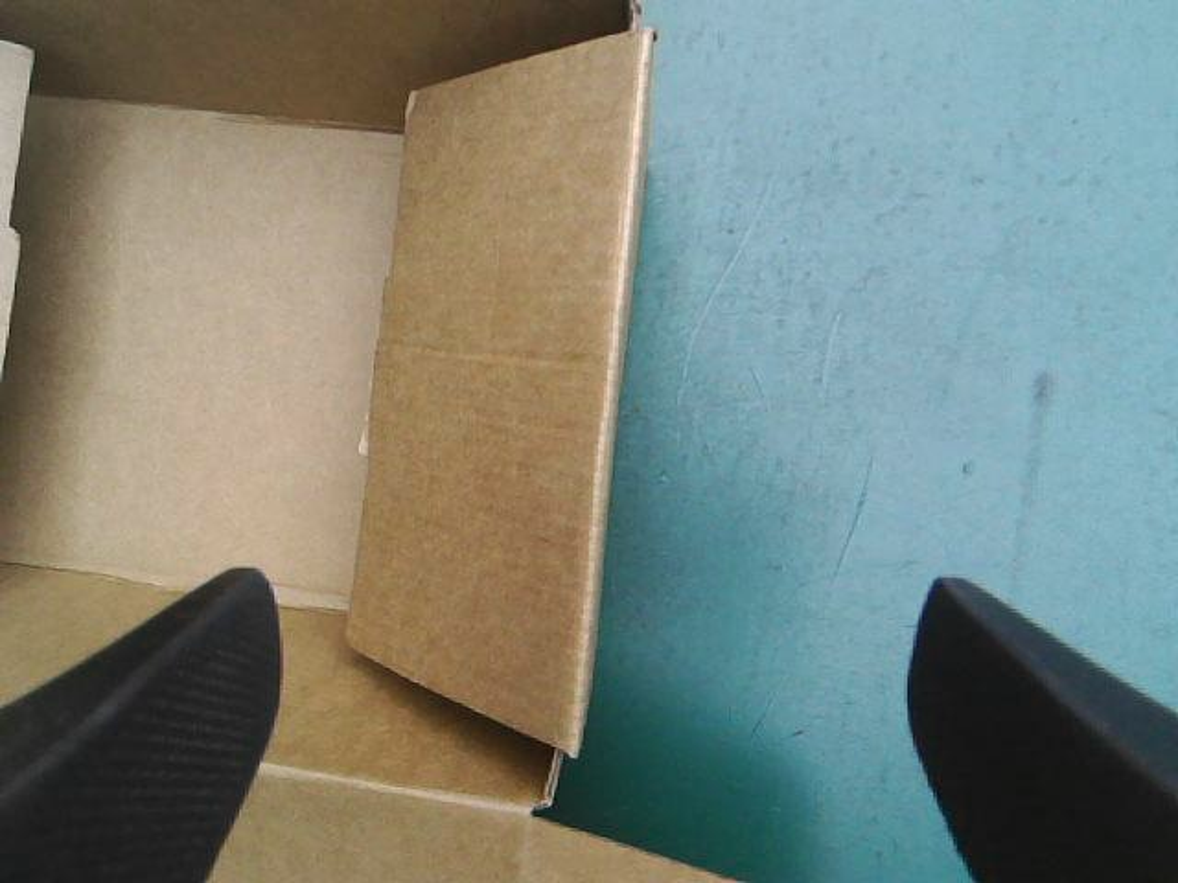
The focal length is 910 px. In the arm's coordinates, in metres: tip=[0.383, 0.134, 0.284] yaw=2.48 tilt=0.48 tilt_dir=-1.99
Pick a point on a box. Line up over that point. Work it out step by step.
Box: pixel (324, 400)
Where the gripper would land: (657, 547)
Offset right in the picture ≈ -0.122 m
Offset up in the picture ≈ 0.051 m
Picture right, in the arm's axes = (cos(yaw), sin(yaw)) = (cos(2.48), sin(2.48)) = (-0.789, 0.614)
Picture up, in the arm's axes = (-sin(yaw), cos(yaw)) = (-0.614, -0.789)
Move = offset right × picture right + offset up × picture up = -0.122 × (-0.789, 0.614) + 0.051 × (-0.614, -0.789) = (0.065, -0.115) m
New position = tip + move = (0.383, 0.134) + (0.065, -0.115) = (0.448, 0.019) m
Length of the move = √(0.065² + (-0.115)²) = 0.132 m
Lined up before moving (within 0.02 m)? 0.132 ≥ 0.02, so no
